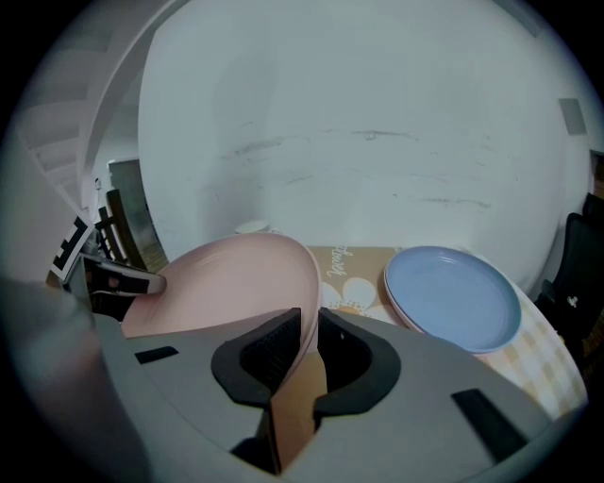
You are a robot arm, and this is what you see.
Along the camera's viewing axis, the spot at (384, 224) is 35 cm out.
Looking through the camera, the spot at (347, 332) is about 7 cm away.
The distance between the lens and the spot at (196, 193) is 41 cm.
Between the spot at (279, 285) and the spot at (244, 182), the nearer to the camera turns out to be the spot at (279, 285).
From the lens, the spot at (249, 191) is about 38 cm away.
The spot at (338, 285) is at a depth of 26 cm.
